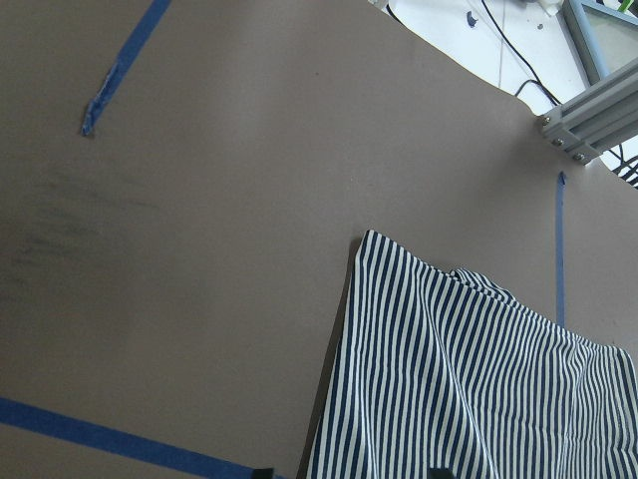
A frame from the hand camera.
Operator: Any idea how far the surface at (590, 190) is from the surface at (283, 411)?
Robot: 16.6 inches
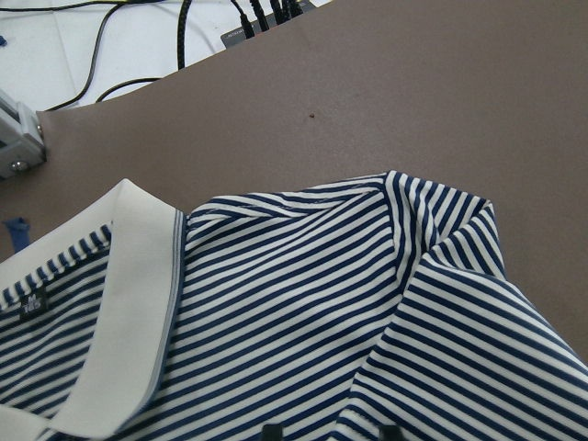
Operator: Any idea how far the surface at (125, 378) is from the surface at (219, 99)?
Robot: 6.7 inches
